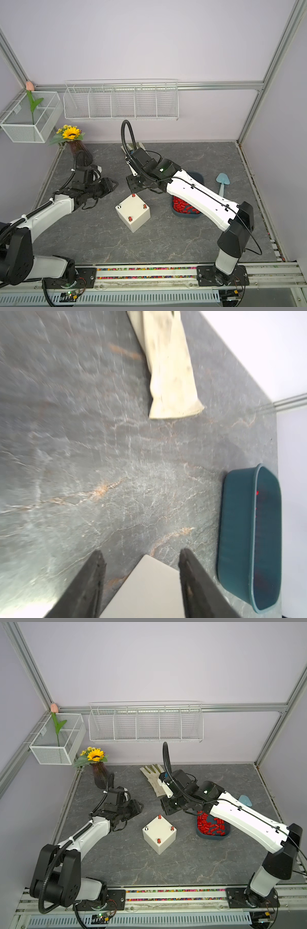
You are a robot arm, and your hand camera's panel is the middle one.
### would 7 cm of forward travel leave the gripper short of the dark teal tray seen at (236, 523)
Yes

### From the jaws, how far left or right is the dark teal tray seen at (236, 523)? In cm, please.
right: 17.8

